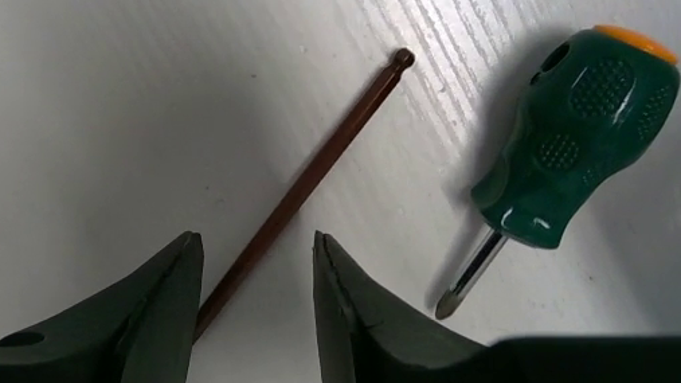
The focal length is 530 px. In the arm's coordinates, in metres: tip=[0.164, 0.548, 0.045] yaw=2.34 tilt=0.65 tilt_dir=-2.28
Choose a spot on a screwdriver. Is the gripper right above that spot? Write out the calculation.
Screwdriver: pixel (598, 100)
Spot straight below the gripper: (264, 221)
Error right in the image ~ 0.086 m
Error up in the image ~ 0.043 m
Image right, in the arm's axes = (cos(yaw), sin(yaw)) = (cos(2.34), sin(2.34)) = (-0.696, 0.718)
Image up, in the arm's axes = (-sin(yaw), cos(yaw)) = (-0.718, -0.696)
Move = error right * image right + error up * image up = 0.086 * (-0.696, 0.718) + 0.043 * (-0.718, -0.696) = (-0.091, 0.032) m
Goal = tip + move = (0.164, 0.548) + (-0.091, 0.032) = (0.073, 0.580) m
Distance to move = sqrt((-0.091)**2 + 0.032**2) = 0.096 m
Lined up (within 0.02 m)? 0.096 >= 0.02, so no
